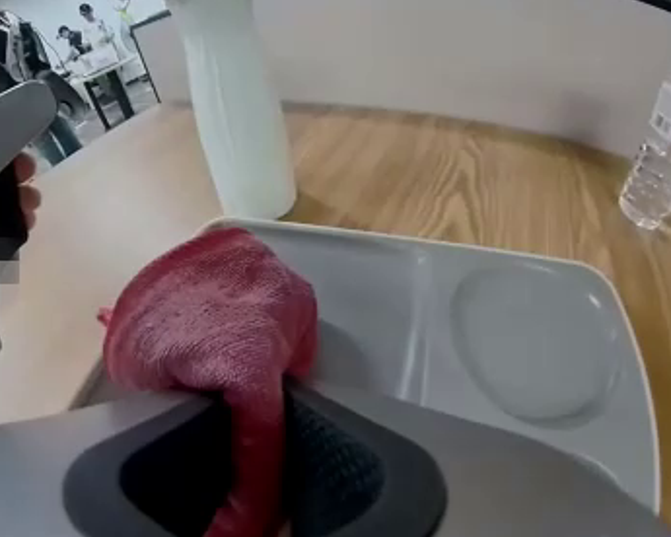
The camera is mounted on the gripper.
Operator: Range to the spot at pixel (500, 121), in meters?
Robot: About 0.431 meters from the camera.
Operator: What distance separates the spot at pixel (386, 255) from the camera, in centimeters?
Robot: 16.5 centimeters from the camera.
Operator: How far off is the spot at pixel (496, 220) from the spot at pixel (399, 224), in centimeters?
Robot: I get 10.5 centimeters.
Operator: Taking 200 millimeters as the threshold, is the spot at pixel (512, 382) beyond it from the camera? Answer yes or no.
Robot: No
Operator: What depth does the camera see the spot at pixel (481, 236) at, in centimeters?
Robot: The depth is 28.8 centimeters.
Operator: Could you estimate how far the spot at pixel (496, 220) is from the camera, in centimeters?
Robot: The depth is 30.1 centimeters.
